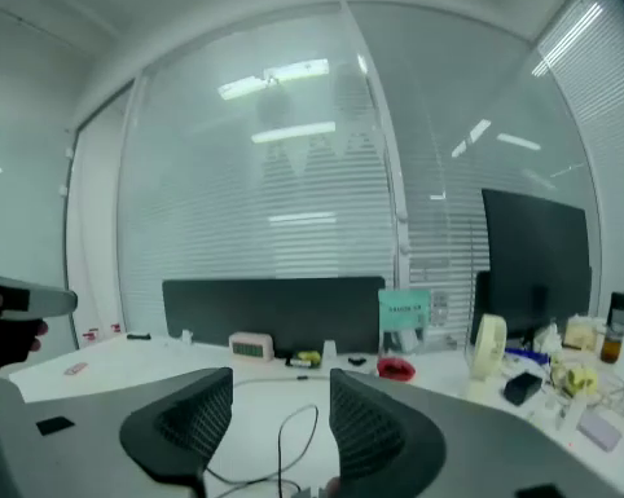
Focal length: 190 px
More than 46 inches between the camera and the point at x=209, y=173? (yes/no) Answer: no
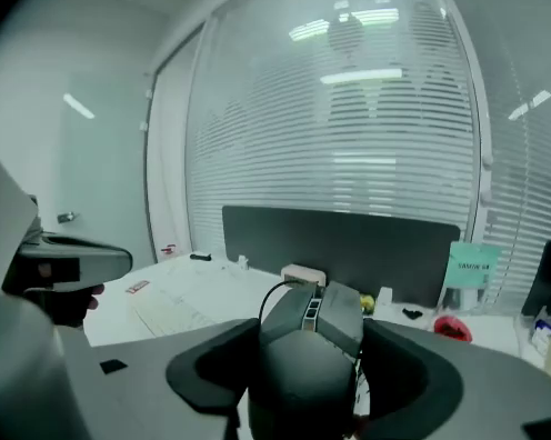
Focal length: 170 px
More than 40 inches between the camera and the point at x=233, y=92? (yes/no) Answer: no
